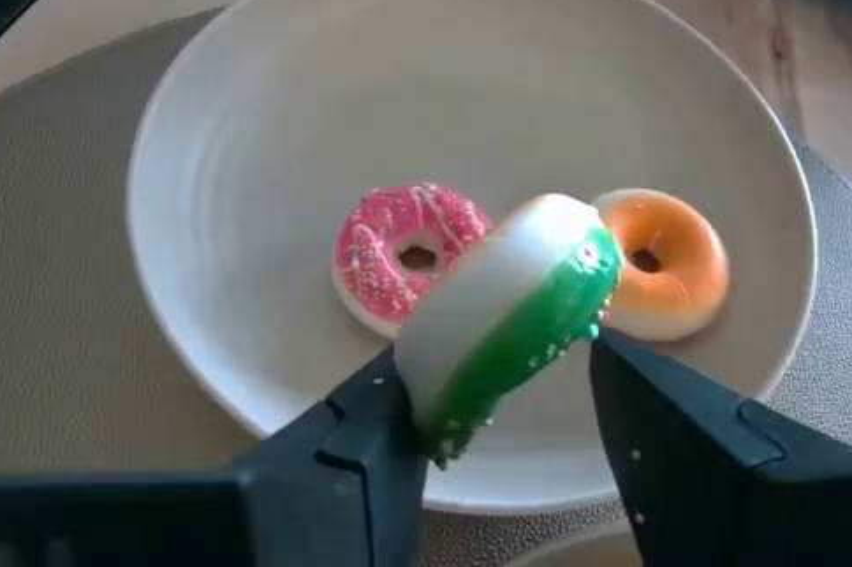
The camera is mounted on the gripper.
Q1. To push the pink mini donut at x=405, y=254 toward the orange mini donut at x=666, y=263, should I put my hand on the right or left side of the pink mini donut at x=405, y=254, as seen from the camera?
A1. Left.

Q2. Would it be false to say the orange mini donut at x=666, y=263 is to the left of the pink mini donut at x=405, y=254 from the camera's view?
A2. Yes.

Q3. Turn this picture through a full turn: is the larger plate at x=247, y=143 then on the right or left of it?
A3. Left.

